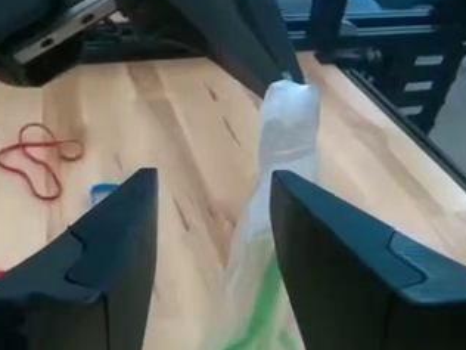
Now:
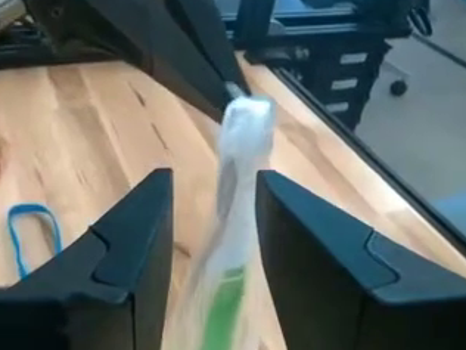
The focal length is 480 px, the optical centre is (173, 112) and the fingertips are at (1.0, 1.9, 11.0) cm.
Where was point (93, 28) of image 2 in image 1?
[172, 22]
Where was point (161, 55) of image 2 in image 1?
[228, 48]
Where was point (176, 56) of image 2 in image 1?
[241, 49]
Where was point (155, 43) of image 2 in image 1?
[224, 37]
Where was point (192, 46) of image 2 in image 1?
[255, 40]
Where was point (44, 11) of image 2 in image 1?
[132, 7]
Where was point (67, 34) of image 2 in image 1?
[149, 27]
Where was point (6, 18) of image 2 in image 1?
[100, 12]
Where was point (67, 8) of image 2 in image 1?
[150, 4]
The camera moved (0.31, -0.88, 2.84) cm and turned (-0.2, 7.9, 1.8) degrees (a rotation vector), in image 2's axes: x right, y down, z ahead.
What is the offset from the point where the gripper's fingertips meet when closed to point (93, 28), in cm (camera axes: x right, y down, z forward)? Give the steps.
Match in image 1: (172, 22)
Lens distortion: small
Corrected for the turn = (172, 22) rotated by (0.2, -7.9, -1.8) degrees = (102, 20)
Shift in x = 102 − 93 = 9 px, too small to triangulate
Depth ≈ 16.4 cm
Right of the camera = (x − centre x) × depth / focal length = (93 − 173) × 16.4 / 480 = -2.7 cm
Down from the camera = (y − centre y) × depth / focal length = (28 − 112) × 16.4 / 480 = -2.9 cm
From the fingertips = (right, down, depth) − fingertips = (-2.7, -2.9, 16.4) − (1.0, 1.9, 11.0) = (-3.7, -4.8, 5.4) cm
Would the fingertips close on that exact spot? no
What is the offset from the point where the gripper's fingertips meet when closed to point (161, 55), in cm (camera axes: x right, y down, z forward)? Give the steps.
Match in image 1: (228, 48)
Lens distortion: small
Corrected for the turn = (228, 48) rotated by (0.2, -7.9, -1.8) degrees = (160, 46)
Shift in y = 46 − 55 = -9 px, too small to triangulate
Depth ≈ 15.2 cm
Right of the camera = (x − centre x) × depth / focal length = (161 − 173) × 15.2 / 480 = -0.4 cm
Down from the camera = (y − centre y) × depth / focal length = (55 − 112) × 15.2 / 480 = -1.8 cm
From the fingertips = (right, down, depth) − fingertips = (-0.4, -1.8, 15.2) − (1.0, 1.9, 11.0) = (-1.4, -3.7, 4.2) cm
Would the fingertips close on that exact spot? no
